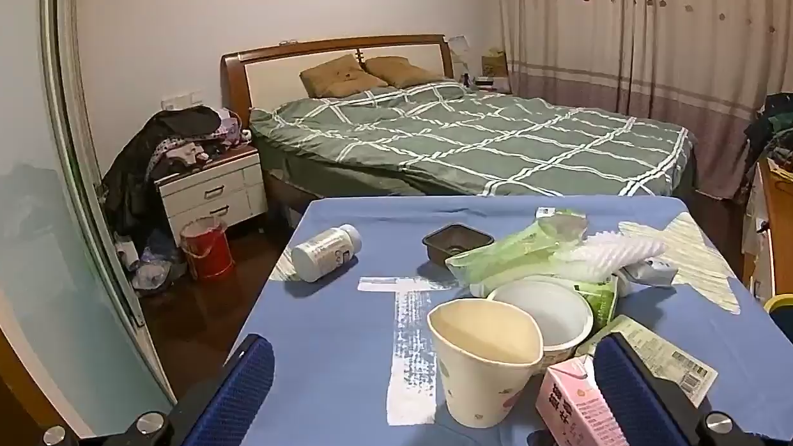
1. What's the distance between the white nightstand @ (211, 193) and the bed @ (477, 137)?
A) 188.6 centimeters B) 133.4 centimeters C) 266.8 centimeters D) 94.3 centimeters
B
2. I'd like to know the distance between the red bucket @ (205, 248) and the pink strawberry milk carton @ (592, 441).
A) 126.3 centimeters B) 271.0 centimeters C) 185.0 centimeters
C
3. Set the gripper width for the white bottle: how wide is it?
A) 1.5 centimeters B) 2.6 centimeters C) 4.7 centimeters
C
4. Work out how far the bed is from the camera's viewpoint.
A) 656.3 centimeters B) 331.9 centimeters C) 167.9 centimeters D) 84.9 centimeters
C
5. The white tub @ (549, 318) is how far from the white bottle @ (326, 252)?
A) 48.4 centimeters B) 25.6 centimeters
B
